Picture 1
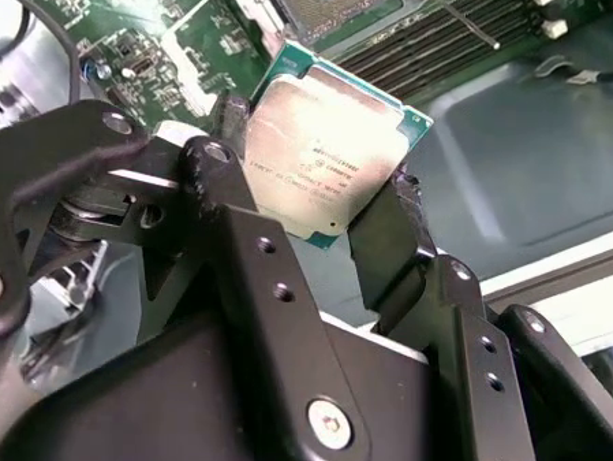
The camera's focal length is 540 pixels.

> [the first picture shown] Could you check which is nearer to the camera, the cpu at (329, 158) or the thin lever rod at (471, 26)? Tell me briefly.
The cpu.
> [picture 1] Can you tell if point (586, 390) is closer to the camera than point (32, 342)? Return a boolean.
true
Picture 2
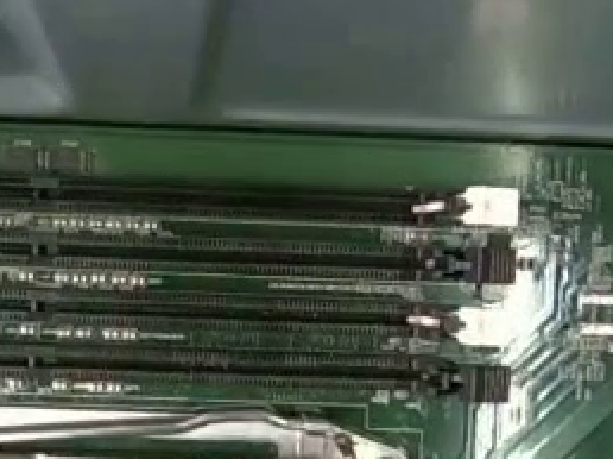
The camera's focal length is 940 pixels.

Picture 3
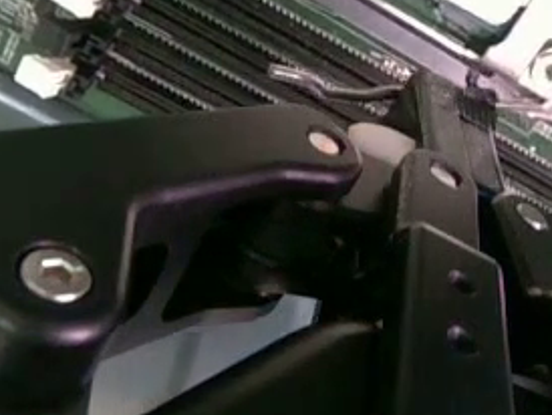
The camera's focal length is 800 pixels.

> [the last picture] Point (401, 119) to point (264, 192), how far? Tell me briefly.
I get 5 cm.
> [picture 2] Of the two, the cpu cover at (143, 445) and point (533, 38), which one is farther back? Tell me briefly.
The cpu cover at (143, 445), I'd say.
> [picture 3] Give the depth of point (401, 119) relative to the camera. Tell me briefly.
That's 15 cm.
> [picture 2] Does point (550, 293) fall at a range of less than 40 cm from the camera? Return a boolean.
true
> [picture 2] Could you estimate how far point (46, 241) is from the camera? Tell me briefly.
Estimated at 17 cm.
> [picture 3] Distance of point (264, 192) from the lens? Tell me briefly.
Somewhere near 10 cm.
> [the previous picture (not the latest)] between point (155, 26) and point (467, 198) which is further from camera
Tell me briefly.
Point (467, 198) is farther.
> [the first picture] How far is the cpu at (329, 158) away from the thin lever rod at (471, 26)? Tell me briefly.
Roughly 18 cm in a straight line.
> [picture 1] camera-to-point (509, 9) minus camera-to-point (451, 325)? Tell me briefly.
About 18 cm.
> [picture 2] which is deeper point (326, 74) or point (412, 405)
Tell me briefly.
I think point (412, 405).
